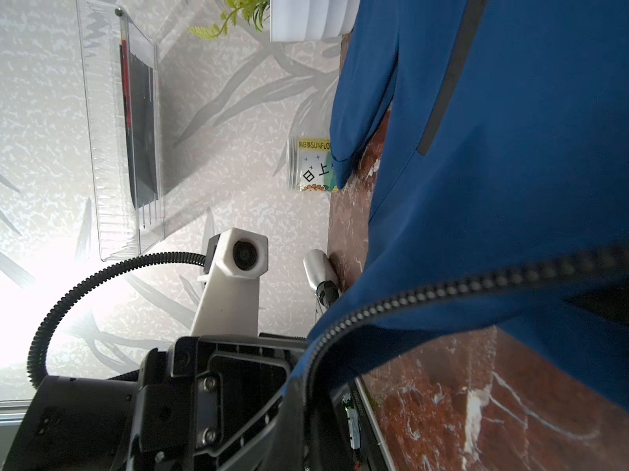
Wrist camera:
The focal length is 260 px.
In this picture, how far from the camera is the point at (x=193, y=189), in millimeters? 529 mm
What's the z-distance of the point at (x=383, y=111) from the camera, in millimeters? 260 mm
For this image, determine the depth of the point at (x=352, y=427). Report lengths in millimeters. 289 mm
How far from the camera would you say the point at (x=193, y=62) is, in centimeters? 47.8 cm
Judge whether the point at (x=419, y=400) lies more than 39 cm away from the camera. no
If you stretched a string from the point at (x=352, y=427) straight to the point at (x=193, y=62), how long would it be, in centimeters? 58.8 cm
